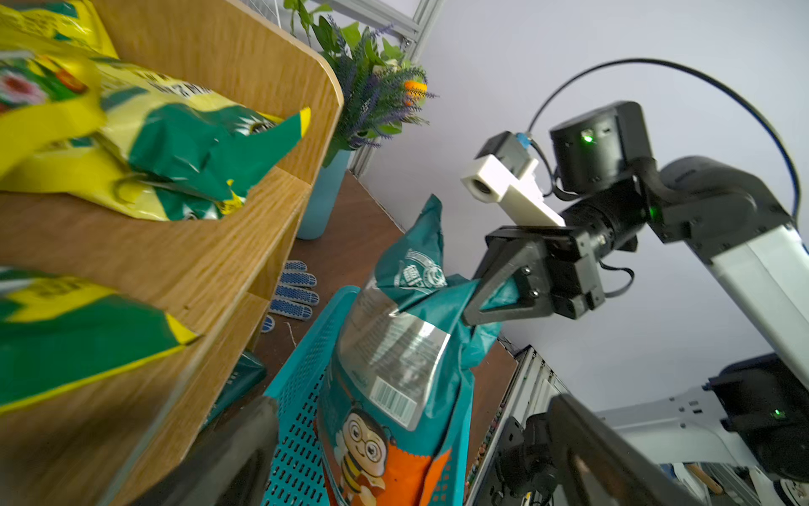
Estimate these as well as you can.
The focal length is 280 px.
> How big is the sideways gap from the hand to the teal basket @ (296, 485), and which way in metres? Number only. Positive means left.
0.129
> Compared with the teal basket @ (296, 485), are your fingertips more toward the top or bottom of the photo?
top
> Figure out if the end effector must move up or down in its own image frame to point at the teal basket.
down
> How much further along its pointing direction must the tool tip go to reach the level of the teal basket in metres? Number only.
0.117
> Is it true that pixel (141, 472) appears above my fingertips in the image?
no
